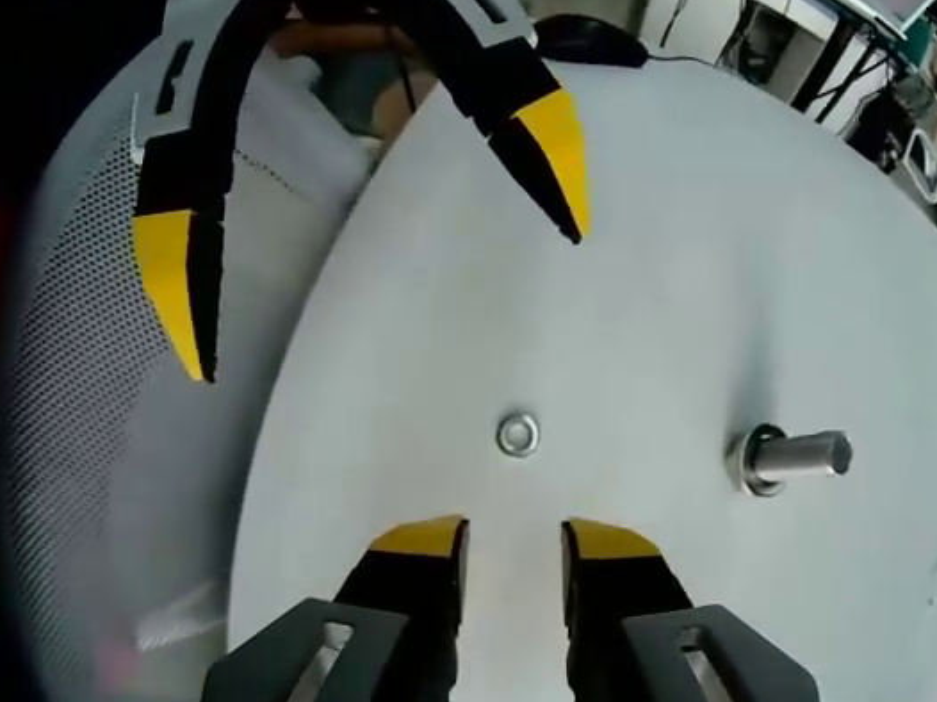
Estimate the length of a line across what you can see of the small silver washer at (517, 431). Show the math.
True size ≈ 2.0 cm
Edges: (517, 412), (517, 457)
Size in the image = 457 - 412 = 45 px
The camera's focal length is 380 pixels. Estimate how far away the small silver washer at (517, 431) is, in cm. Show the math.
Depth = focal length * true size / size in the image = 380 * 2.0 / 45 = 16.9 cm
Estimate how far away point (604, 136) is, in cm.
21.6
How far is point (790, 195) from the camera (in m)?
0.208
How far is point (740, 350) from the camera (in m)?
0.175
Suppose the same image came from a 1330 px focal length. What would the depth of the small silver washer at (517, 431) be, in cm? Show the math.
Depth = focal length * true size / size in the image = 1330 * 2.0 / 45 = 59.1 cm
